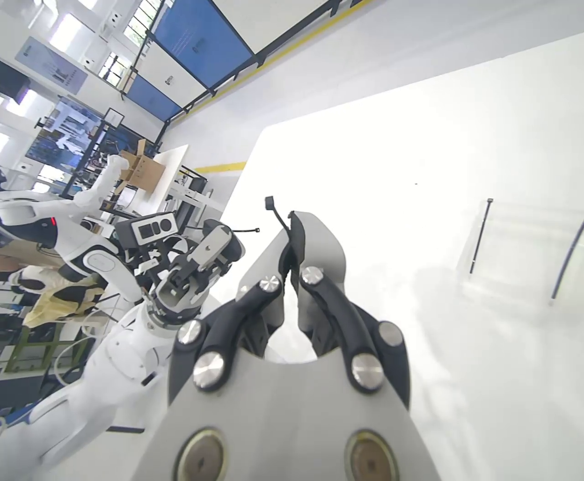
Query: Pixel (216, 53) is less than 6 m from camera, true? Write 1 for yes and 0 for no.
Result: 1
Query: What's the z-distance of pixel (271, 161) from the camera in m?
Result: 0.63
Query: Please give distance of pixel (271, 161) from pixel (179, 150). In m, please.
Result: 1.18
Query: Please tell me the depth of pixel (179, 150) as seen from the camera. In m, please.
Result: 1.46
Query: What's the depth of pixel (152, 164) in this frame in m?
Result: 1.44
